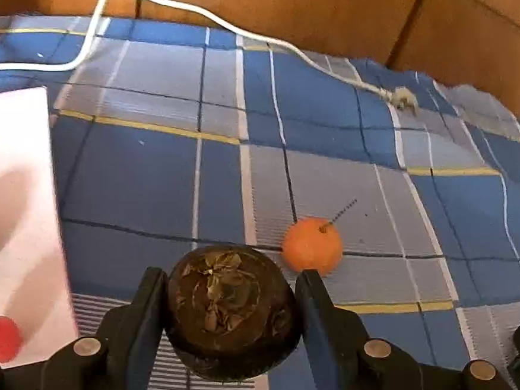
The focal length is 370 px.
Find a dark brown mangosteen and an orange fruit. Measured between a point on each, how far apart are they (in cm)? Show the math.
Dark brown mangosteen: at (231, 311), depth ~ 9.2 cm
Orange fruit: at (312, 244), depth ~ 22.6 cm
Difference across the image ~ 5.2 cm
Depth difference = 22.6 - 9.2 = 13.4 cm
Straight-line distance = sqrt(difference across the image**2 + depth difference**2) = sqrt(5.2**2 + 13.4**2) = 14.4 cm
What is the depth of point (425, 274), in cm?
26.3
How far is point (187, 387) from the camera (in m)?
0.174
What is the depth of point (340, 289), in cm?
24.0
